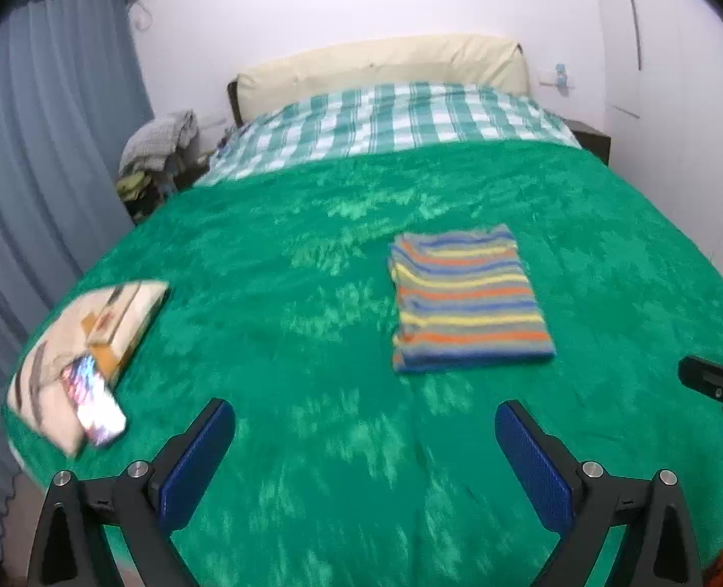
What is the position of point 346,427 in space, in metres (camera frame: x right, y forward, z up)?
(-0.016, 0.298, -0.136)

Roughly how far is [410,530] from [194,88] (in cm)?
248.8

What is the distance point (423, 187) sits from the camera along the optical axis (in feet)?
2.29

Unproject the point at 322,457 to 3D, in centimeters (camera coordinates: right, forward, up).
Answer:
(-3.9, 27.6, -16.1)

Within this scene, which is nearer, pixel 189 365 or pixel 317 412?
pixel 317 412

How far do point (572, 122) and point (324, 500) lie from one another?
6.587 feet

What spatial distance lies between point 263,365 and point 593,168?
3.200 feet

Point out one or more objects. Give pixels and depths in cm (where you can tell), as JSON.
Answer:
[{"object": "striped garment", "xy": [469, 300], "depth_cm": 37.8}, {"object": "green bedspread", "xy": [315, 330], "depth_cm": 40.8}, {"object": "phone", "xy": [93, 407]}]

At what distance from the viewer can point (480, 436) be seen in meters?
0.26

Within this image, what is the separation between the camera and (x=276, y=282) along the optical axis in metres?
0.50

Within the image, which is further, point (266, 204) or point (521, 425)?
point (266, 204)

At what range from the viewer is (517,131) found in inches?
39.69

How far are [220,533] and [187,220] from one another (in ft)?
3.02

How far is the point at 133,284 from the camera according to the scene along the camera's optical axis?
1.696 ft

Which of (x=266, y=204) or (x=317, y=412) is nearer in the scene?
(x=317, y=412)

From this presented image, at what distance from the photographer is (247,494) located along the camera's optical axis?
9.86 inches

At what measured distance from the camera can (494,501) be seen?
0.21 meters

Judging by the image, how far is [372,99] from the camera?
4.234 feet
